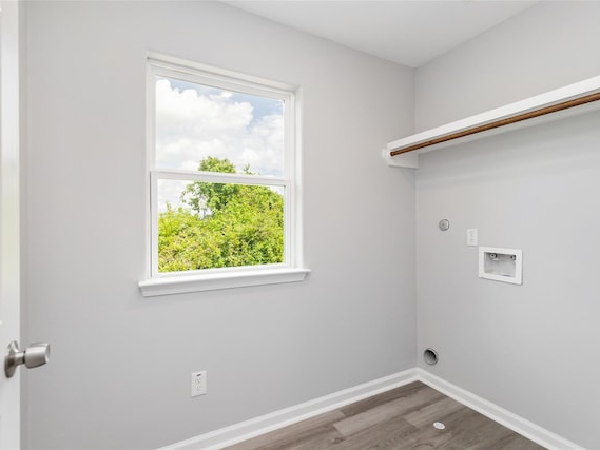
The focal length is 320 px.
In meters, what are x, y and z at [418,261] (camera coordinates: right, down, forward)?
(0.95, 0.30, 2.57)

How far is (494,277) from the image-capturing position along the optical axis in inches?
81.5

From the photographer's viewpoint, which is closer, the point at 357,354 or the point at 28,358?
the point at 28,358

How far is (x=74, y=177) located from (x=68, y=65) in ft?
1.65

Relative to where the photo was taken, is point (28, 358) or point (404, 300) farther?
point (404, 300)

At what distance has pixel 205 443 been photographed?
1724 millimetres

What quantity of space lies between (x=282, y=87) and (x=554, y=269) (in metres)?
1.92

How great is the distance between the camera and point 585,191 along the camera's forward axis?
1.68 metres

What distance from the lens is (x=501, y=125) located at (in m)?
1.71

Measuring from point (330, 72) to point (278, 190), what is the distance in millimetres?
886

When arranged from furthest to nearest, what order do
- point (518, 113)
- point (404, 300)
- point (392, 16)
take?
point (404, 300) > point (392, 16) > point (518, 113)

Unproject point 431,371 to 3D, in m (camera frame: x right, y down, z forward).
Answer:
(1.02, 1.14, 2.47)

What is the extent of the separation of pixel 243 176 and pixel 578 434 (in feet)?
7.59

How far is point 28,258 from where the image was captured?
1331 mm

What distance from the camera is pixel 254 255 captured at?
6.53 feet

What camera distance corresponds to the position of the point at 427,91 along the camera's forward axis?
8.22ft

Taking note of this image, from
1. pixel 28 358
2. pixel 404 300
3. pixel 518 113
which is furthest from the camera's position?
pixel 404 300

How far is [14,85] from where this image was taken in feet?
2.32

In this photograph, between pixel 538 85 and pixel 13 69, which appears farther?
pixel 538 85

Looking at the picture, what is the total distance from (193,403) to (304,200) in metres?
1.32

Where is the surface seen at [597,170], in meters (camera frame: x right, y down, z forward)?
(1.51, -0.28, 1.64)

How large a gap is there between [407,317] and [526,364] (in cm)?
79

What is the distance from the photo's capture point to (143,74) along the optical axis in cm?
157
